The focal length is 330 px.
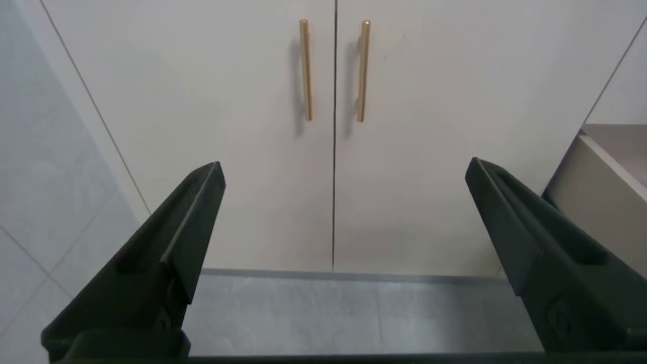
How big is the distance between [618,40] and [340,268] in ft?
2.141

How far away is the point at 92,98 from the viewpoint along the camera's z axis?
51.9 centimetres

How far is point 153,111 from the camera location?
532 millimetres

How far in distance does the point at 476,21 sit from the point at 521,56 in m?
0.089

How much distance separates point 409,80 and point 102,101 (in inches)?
19.13

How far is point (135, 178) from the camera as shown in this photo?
627 mm

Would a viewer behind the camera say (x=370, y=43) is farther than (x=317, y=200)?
No

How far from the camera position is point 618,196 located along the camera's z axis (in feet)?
1.569

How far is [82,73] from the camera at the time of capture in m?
0.492

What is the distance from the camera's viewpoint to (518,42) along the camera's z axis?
44.4cm

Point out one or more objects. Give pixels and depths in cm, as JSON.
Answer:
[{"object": "cabinet doors", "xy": [334, 120], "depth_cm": 55.9}]

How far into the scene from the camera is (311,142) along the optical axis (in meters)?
0.565

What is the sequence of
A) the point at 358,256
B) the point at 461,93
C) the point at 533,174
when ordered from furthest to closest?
the point at 358,256
the point at 533,174
the point at 461,93

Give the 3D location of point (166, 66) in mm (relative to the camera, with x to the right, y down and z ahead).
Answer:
(-227, -179, 481)

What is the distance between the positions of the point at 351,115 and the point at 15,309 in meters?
0.571

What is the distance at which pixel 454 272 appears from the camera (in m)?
0.801

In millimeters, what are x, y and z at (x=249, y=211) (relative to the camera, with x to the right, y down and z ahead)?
(-147, 51, 682)

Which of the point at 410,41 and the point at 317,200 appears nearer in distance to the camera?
the point at 410,41
